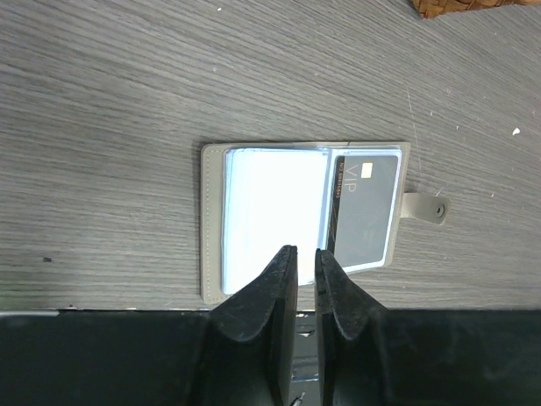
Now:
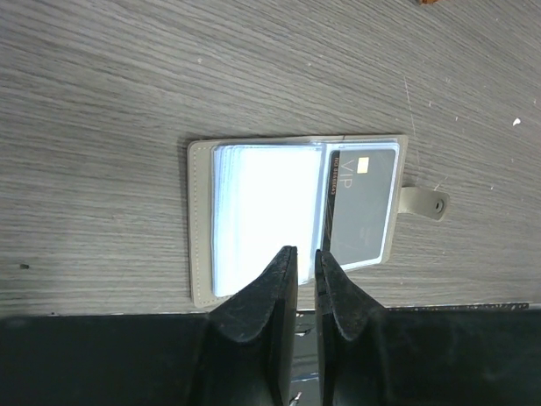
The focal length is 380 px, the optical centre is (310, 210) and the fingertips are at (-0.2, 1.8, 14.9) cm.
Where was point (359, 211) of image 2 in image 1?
[363, 215]
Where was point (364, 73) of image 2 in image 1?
[368, 83]
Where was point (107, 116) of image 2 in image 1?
[128, 119]
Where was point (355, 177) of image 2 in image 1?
[359, 182]
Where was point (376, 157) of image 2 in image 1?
[379, 163]
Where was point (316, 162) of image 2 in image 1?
[322, 167]
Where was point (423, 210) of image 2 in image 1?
[424, 214]
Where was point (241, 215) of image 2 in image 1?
[250, 215]
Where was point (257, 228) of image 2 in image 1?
[265, 228]
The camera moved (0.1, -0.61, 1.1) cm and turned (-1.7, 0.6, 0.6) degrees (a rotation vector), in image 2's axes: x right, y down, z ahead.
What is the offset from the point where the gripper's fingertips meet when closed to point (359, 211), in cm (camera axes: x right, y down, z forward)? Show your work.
In image 1: (363, 215)
Lens distortion: small
Without the rotation = (363, 215) rotated by (1.7, -0.6, -0.6) degrees = (359, 203)
Parallax in y = 203 − 211 = -8 px, too small to triangulate
Estimated depth ≈ 27.2 cm
Right of the camera = (x − centre x) × depth ÷ focal length = (359 − 310) × 27.2 ÷ 380 = 3.5 cm
Down from the camera = (y − centre y) × depth ÷ focal length = (211 − 210) × 27.2 ÷ 380 = 0.1 cm
Offset = (right, down, depth) − fingertips = (3.5, 0.1, 27.2) − (-0.2, 1.8, 14.9) = (3.7, -1.7, 12.3) cm
Would the fingertips close on that exact spot? no
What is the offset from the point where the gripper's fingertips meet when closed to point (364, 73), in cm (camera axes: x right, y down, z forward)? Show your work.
In image 1: (368, 83)
Lens distortion: small
Without the rotation = (368, 83) rotated by (1.7, -0.6, -0.6) degrees = (363, 70)
Parallax in y = 70 − 73 = -3 px, too small to triangulate
Estimated depth ≈ 24.4 cm
Right of the camera = (x − centre x) × depth ÷ focal length = (364 − 310) × 24.4 ÷ 380 = 3.5 cm
Down from the camera = (y − centre y) × depth ÷ focal length = (73 − 210) × 24.4 ÷ 380 = -8.8 cm
Offset = (right, down, depth) − fingertips = (3.5, -8.8, 24.4) − (-0.2, 1.8, 14.9) = (3.7, -10.6, 9.5) cm
Would the fingertips close on that exact spot? no
